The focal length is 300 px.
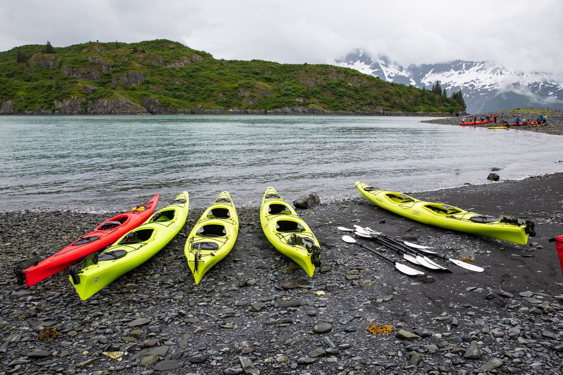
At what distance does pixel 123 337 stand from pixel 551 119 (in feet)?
314

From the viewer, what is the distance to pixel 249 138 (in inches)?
1919

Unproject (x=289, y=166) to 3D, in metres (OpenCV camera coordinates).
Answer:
(0.74, -1.89, 27.17)

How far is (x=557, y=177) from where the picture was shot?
68.9 feet

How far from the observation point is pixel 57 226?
12711 millimetres

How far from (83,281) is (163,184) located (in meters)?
14.1

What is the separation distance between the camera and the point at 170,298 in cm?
771

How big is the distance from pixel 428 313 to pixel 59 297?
9004 mm

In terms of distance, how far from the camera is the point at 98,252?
9.77 m

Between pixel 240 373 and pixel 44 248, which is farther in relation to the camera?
pixel 44 248

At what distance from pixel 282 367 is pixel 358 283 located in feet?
11.7

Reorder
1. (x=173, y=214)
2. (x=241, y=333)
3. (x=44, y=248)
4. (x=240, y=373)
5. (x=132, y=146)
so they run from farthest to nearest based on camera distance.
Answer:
(x=132, y=146) → (x=173, y=214) → (x=44, y=248) → (x=241, y=333) → (x=240, y=373)

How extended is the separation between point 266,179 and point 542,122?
7017 centimetres

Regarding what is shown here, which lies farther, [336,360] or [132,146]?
[132,146]

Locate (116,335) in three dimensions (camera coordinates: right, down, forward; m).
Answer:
(-3.45, 3.10, 6.30)

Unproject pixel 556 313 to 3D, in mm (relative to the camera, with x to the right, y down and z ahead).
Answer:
(5940, 2716, 6504)

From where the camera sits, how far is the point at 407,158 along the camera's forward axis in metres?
32.4

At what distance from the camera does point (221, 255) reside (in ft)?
30.3

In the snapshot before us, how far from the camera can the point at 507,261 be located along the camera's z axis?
916 cm

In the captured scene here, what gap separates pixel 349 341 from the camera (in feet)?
19.7

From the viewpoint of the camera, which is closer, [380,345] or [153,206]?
[380,345]

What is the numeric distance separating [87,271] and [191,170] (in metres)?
18.3

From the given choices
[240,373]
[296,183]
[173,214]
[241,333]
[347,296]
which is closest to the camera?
[240,373]
